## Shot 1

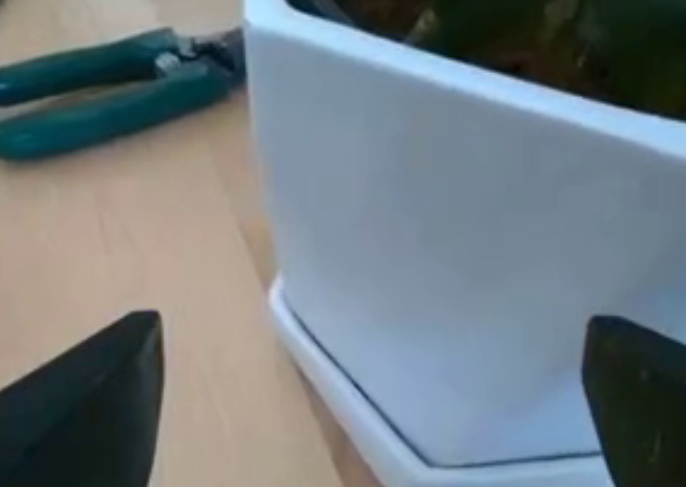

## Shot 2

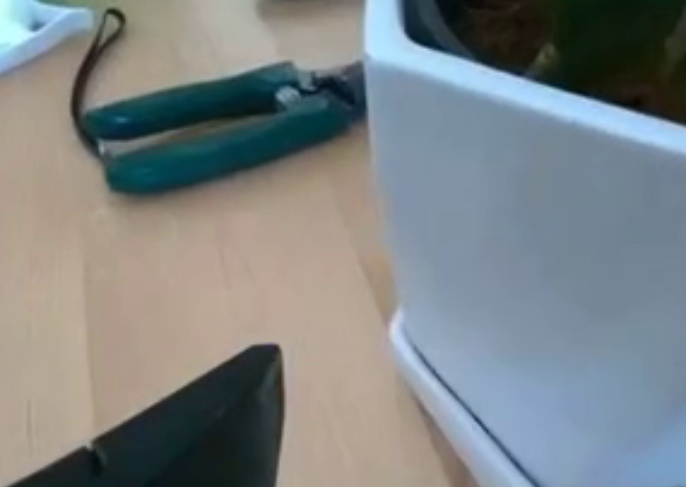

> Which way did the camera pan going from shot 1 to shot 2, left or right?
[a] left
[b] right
[a] left
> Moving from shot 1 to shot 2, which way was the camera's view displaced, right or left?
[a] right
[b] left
[b] left
